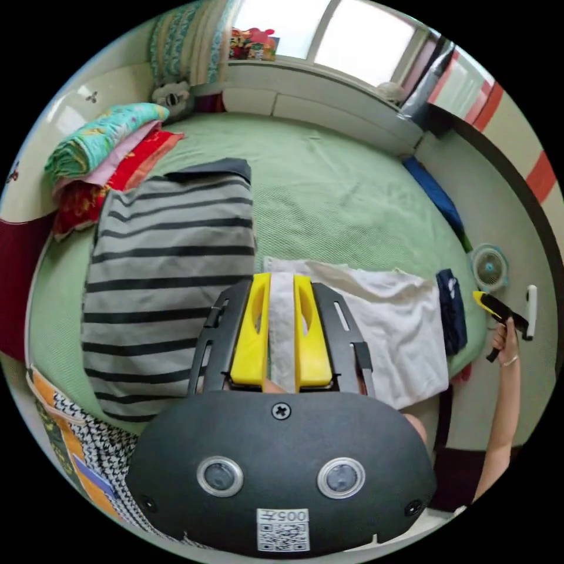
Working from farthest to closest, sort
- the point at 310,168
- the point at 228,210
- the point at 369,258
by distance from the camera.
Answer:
the point at 310,168 > the point at 369,258 > the point at 228,210

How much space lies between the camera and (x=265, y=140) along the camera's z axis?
60.2 cm

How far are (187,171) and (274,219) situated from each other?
24.5cm

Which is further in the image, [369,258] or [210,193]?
[369,258]

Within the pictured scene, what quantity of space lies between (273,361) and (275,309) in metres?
0.10

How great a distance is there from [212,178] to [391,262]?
0.51m

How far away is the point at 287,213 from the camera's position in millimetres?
421

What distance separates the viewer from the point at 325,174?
1.846ft

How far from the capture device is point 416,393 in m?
0.31

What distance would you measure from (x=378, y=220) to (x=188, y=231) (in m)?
0.59

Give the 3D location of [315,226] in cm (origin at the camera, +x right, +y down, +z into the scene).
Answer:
(8.3, -16.1, 42.8)

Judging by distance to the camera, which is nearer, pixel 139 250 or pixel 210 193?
pixel 139 250

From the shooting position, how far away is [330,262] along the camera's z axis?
397 millimetres

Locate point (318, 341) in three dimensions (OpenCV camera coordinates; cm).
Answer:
(1.7, 2.8, 7.8)

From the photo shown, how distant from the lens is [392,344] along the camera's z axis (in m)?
0.35

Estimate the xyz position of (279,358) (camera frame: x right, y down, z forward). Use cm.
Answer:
(-1.1, 13.8, 29.4)

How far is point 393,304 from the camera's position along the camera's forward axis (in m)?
0.40

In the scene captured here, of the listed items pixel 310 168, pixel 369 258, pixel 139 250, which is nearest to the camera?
pixel 139 250

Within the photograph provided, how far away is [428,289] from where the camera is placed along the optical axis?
0.43 metres

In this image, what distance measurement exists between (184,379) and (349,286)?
0.38 m

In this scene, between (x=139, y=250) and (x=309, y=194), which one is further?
(x=309, y=194)

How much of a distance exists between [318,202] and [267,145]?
1.375 feet

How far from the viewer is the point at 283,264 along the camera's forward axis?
35.7 centimetres
